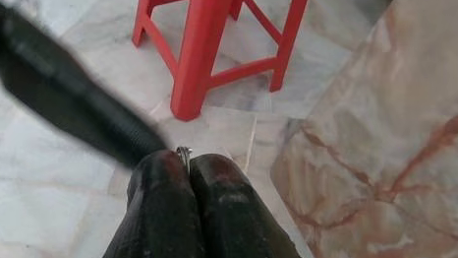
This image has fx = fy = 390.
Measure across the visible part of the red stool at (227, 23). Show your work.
Physical span ≈ 42.0 cm
Endpoints: (136, 23), (299, 23)
Apparent span = 299 - 136 = 163 px
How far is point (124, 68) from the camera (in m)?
1.076
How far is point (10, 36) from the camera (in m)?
0.128
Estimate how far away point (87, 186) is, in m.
0.894
